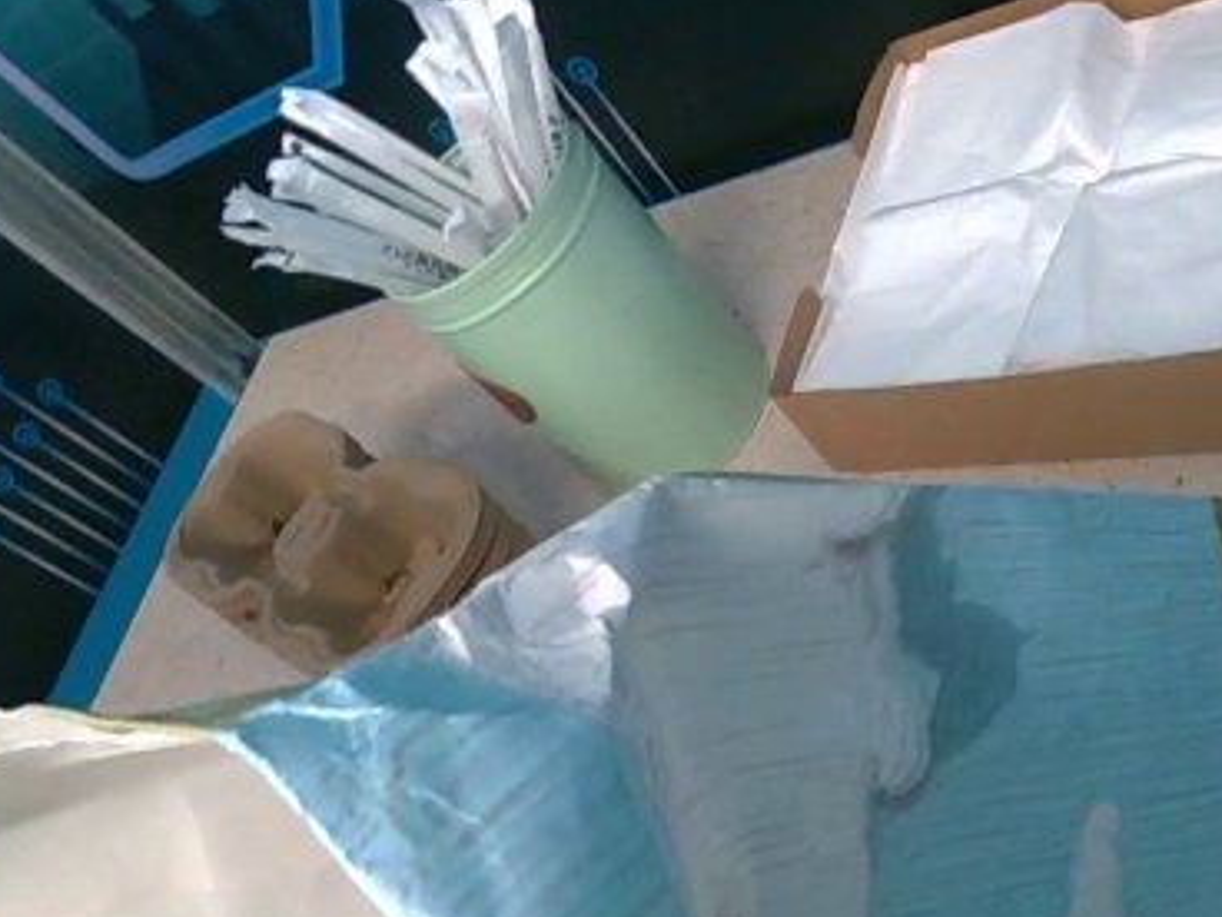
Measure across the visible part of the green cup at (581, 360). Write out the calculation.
True size: about 10.1 cm
Endpoints: (522, 419), (686, 259)
Size in pixels = sqrt((686 - 522)^2 + (419 - 259)^2) = 229 px
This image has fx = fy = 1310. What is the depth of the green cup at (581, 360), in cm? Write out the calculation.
Depth = focal length * true size / size in pixels = 1310 * 10.1 / 229 = 57.8 cm
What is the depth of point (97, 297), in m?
0.940
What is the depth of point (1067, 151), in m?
0.519
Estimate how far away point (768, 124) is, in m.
0.719
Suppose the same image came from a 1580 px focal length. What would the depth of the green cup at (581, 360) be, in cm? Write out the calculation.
Depth = focal length * true size / size in pixels = 1580 * 10.1 / 229 = 69.7 cm
